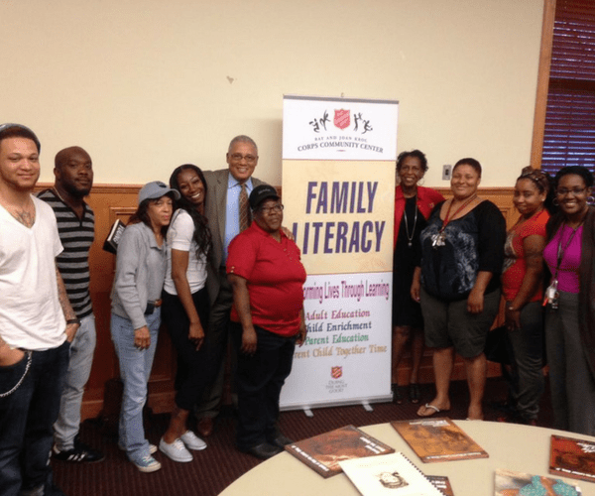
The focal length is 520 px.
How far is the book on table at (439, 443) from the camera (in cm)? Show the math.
Edge pixels: (390, 423), (488, 456)
Real size ≈ 30.5 cm
Apparent size = √((488 - 390)² + (456 - 423)²) = 103 px
Distance = focal length × real size / apparent size = 520 × 30.5 / 103 = 154.0 cm
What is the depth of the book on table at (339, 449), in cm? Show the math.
Edge pixels: (285, 447), (394, 450)
Real size ≈ 30.9 cm
Apparent size = √((394 - 285)² + (450 - 447)²) = 109 px
Distance = focal length × real size / apparent size = 520 × 30.9 / 109 = 147.4 cm
